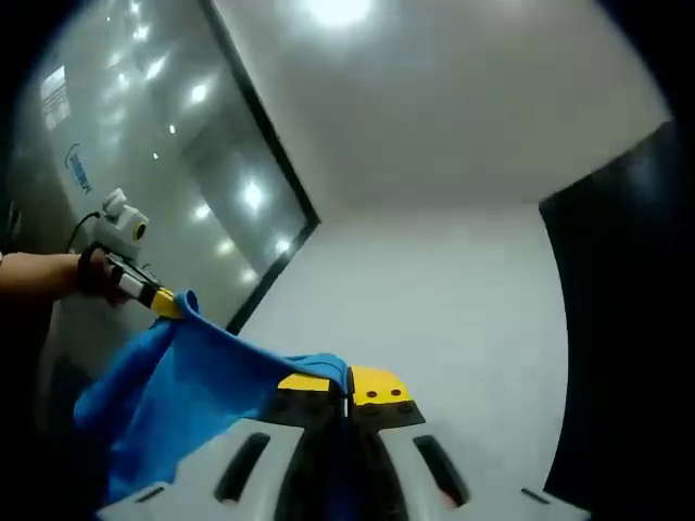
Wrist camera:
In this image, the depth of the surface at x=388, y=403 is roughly 2.8 in.
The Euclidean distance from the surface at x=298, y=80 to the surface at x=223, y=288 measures 46.6 in.
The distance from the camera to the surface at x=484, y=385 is 20.6 in.
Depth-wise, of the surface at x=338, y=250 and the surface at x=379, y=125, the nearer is the surface at x=379, y=125.
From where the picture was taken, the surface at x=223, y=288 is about 41.1 in away.
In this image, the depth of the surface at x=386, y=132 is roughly 42.3 in.
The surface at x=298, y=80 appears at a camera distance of 37.7 in.
